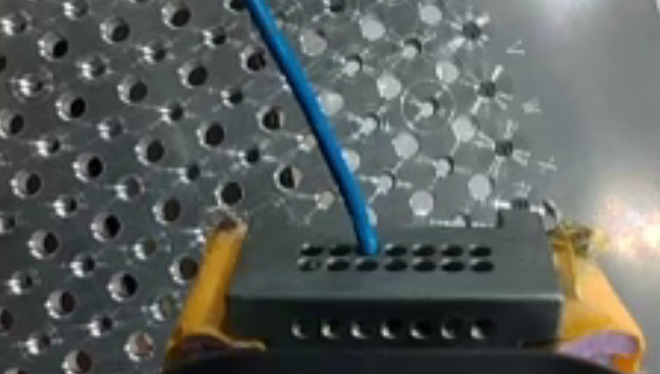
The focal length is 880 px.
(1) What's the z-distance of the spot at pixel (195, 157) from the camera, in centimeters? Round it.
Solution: That's 30 centimeters.
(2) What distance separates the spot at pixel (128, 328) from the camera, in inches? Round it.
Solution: The depth is 12 inches.
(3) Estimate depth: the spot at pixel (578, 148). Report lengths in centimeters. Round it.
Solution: Roughly 30 centimeters from the viewpoint.
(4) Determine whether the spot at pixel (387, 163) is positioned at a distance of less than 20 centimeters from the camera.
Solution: no
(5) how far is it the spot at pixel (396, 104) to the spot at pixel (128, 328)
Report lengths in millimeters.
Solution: Close to 116 millimeters.
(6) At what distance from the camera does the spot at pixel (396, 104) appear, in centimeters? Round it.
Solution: The camera is 30 centimeters from the spot at pixel (396, 104).
